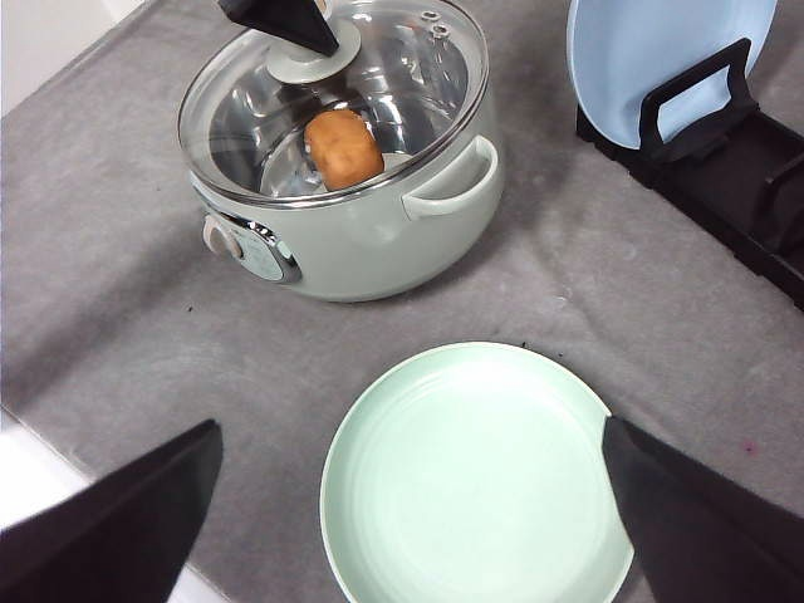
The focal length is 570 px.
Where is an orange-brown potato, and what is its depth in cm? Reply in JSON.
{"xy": [346, 146], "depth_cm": 44.5}
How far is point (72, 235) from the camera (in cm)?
60.1
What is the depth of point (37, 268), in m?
0.584
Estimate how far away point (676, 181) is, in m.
0.458
